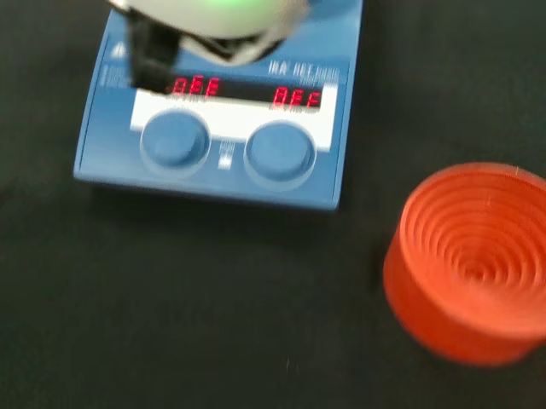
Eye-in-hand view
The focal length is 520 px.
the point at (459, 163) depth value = 33.6 cm
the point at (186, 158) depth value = 29.5 cm
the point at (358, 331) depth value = 27.9 cm
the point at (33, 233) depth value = 30.6 cm
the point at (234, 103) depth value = 31.6 cm
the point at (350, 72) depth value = 32.5 cm
